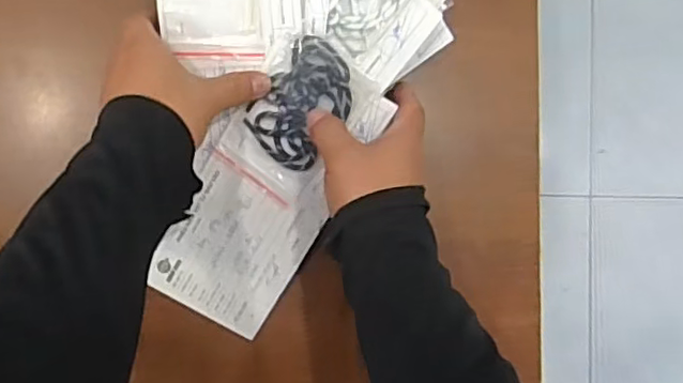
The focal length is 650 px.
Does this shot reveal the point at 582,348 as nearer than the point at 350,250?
No

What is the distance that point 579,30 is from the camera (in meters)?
1.30

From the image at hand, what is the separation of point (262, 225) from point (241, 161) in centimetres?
5.1

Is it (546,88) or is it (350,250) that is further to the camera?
(546,88)

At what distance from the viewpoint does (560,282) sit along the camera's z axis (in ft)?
4.46

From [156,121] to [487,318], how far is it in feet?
0.99

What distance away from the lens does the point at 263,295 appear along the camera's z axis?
0.49 metres

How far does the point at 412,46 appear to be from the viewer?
47.6 cm

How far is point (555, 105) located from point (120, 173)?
113.3cm

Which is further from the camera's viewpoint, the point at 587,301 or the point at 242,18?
the point at 587,301

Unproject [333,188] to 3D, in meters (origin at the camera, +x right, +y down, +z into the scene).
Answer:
(-0.005, -0.002, 0.410)

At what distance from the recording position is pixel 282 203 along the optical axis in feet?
1.57

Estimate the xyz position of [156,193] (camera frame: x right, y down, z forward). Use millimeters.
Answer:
(-106, 1, 372)

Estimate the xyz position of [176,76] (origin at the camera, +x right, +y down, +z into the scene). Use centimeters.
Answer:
(-10.5, -7.3, 41.0)

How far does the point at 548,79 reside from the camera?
1.32m

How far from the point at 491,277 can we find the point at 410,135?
158 mm

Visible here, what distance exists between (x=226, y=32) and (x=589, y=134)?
1.03m

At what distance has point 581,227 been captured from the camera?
1.32 metres

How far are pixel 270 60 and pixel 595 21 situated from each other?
1055mm

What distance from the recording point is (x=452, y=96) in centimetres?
52.1

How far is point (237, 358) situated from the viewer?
0.50 metres

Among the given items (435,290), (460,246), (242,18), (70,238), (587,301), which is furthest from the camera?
(587,301)

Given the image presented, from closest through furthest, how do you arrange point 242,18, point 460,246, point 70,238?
point 70,238, point 242,18, point 460,246
